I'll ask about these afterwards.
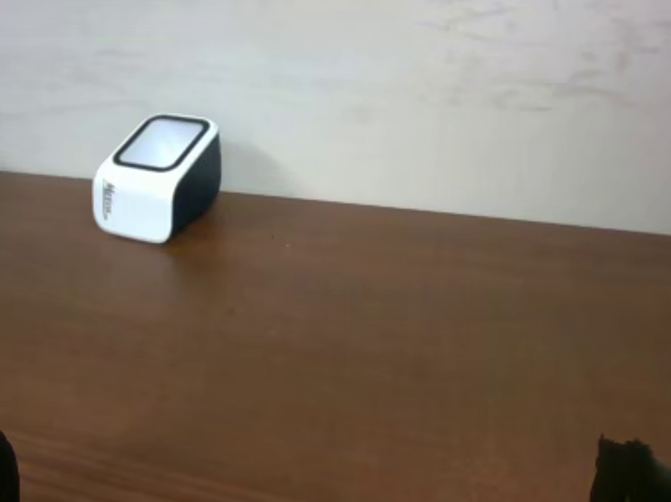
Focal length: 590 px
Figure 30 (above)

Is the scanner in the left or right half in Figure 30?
left

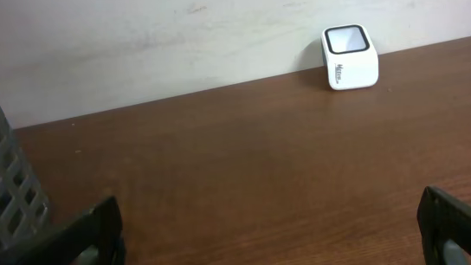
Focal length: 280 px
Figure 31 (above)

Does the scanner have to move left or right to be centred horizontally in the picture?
left

